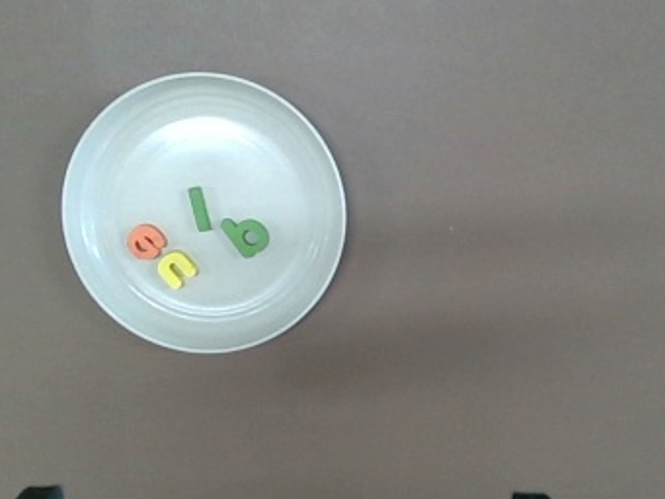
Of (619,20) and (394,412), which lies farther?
(394,412)

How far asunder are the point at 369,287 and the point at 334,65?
163 mm

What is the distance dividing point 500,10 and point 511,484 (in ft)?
1.168

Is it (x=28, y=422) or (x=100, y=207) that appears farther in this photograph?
(x=28, y=422)

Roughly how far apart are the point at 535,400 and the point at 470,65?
256 mm

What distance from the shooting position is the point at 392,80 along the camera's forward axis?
20.92 inches

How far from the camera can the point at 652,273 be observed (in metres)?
0.555

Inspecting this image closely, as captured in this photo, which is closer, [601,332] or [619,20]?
[619,20]

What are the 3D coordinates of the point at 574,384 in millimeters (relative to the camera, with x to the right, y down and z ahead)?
(184, 103, 571)

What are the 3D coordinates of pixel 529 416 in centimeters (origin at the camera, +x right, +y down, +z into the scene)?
(15.1, 12.7, 57.6)

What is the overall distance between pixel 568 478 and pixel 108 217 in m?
0.401

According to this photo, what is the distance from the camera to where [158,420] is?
58.2 centimetres

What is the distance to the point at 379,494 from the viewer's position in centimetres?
59.0

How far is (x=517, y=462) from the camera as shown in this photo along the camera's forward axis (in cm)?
58.3

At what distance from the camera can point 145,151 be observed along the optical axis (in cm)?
54.0

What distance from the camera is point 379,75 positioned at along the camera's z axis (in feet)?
1.742

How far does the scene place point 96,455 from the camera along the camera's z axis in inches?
23.16

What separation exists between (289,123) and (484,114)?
139mm

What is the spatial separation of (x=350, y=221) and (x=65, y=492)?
0.309 metres

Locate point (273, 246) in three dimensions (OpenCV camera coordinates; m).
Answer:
(-0.042, -0.002, 0.552)

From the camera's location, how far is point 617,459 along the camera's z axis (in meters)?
0.581
